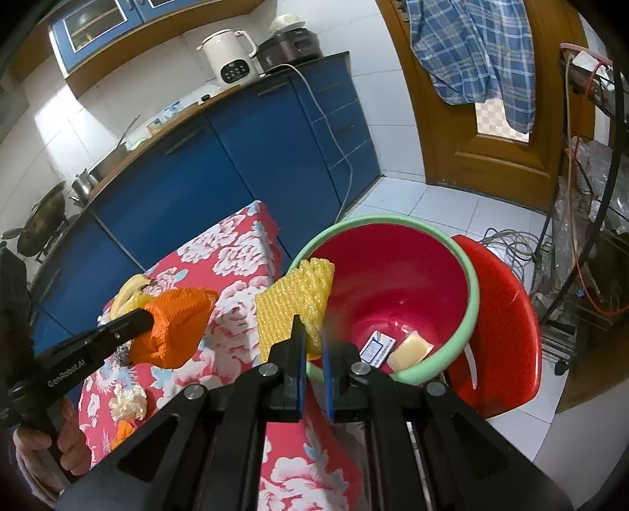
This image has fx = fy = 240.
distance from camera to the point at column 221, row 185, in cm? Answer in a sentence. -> From the viewpoint of this photo, the point at column 221, row 185 is 75.8 centimetres away.
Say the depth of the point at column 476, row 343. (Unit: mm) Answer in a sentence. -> From the lens, the point at column 476, row 343 is about 326 millimetres away.
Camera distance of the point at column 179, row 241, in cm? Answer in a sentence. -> Measured from the camera, the point at column 179, row 241 is 71.7 centimetres away.
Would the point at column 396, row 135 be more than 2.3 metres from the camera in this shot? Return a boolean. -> False
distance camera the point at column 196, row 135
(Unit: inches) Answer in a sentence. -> The range from the camera to the point at column 196, row 135 is 24.8 inches.
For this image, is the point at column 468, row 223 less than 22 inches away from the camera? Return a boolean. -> False
